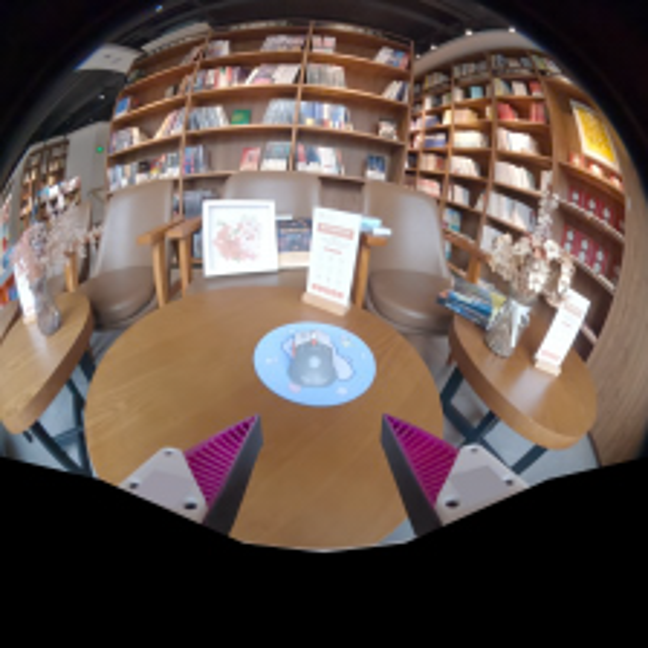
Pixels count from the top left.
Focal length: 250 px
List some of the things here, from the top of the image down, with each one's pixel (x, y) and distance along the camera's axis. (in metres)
- book: [238, 117], 1.405 m
- book: [386, 125], 1.506 m
- book: [276, 157], 1.540 m
- book: [250, 160], 1.680 m
- book: [377, 166], 1.754 m
- brown leather chair: [290, 192], 0.994 m
- white framed picture: [238, 235], 0.867 m
- book: [293, 238], 0.982 m
- white sign with wooden base: [334, 250], 0.498 m
- brown leather chair: [409, 273], 1.129 m
- brown leather chair: [128, 279], 0.804 m
- glass vase: [504, 334], 0.457 m
- round blue mat: [354, 360], 0.424 m
- gray computer mouse: [310, 365], 0.354 m

